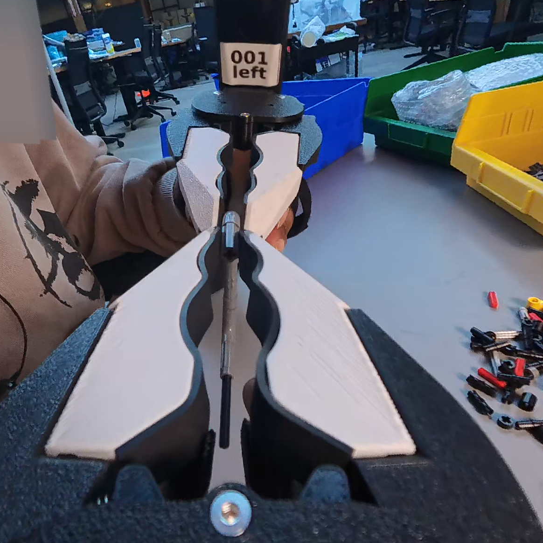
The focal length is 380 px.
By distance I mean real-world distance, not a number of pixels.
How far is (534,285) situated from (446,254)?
0.07 m

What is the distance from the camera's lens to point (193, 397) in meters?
0.07

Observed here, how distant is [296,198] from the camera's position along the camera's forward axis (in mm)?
232

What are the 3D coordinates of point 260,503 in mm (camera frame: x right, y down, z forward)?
(-2, 33, 53)

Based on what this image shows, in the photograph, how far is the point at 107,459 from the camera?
0.06m

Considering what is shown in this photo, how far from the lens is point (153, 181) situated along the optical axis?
13.83 inches

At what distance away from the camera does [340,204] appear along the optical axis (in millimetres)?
487

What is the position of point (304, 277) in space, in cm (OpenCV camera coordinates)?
(0.8, 0.2, 10.8)

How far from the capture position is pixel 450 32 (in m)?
4.05

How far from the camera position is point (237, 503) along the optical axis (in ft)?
0.17

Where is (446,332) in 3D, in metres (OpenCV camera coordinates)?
(0.125, 0.045, 0.289)

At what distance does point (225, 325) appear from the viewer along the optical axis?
0.524 feet

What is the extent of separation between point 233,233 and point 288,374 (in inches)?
3.00

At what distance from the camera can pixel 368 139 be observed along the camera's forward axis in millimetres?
688
